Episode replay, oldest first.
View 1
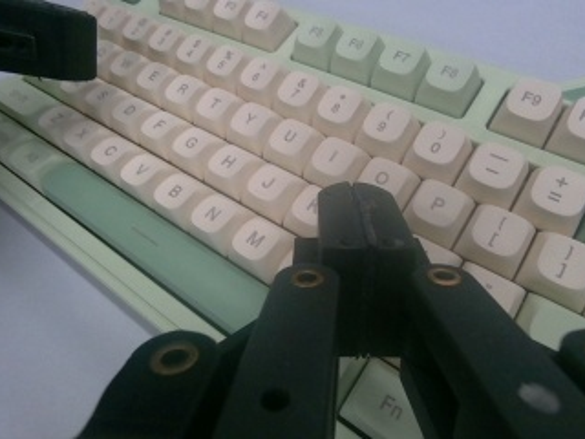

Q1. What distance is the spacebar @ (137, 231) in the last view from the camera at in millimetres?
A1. About 139 millimetres

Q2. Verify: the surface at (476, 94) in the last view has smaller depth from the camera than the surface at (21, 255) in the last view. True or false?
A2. True

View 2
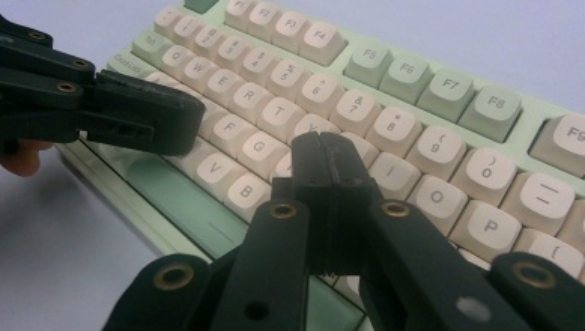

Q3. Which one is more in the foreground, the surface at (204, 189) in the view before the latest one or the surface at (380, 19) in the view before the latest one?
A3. The surface at (204, 189) in the view before the latest one

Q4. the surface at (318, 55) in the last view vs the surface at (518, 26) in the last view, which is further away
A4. The surface at (518, 26) in the last view

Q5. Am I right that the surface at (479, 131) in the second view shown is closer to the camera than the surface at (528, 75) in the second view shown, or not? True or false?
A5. True

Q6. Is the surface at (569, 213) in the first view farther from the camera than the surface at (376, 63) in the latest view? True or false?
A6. False

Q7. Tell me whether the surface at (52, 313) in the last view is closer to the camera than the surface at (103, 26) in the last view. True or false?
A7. True

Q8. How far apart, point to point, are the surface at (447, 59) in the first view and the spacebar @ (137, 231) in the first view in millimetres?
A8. About 122 millimetres

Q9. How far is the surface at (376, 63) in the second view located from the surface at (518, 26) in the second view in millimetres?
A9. About 121 millimetres

